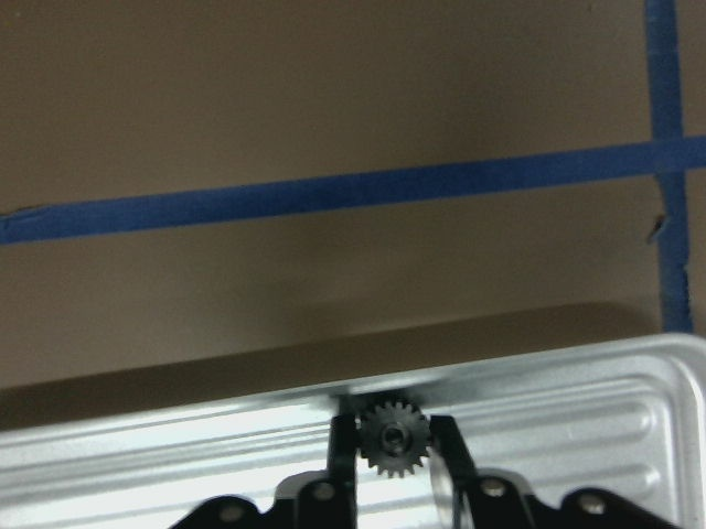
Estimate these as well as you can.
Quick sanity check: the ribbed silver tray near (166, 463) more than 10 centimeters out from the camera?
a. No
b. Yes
b.
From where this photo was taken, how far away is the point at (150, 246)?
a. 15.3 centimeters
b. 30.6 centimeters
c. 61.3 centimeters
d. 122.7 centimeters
a.
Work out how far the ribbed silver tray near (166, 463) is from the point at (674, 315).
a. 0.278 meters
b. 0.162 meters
b.
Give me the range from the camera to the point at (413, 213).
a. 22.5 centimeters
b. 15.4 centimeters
b.
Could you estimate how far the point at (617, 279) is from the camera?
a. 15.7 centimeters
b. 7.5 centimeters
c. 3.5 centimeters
a.
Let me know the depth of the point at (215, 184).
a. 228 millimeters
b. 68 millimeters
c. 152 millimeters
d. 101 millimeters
c.
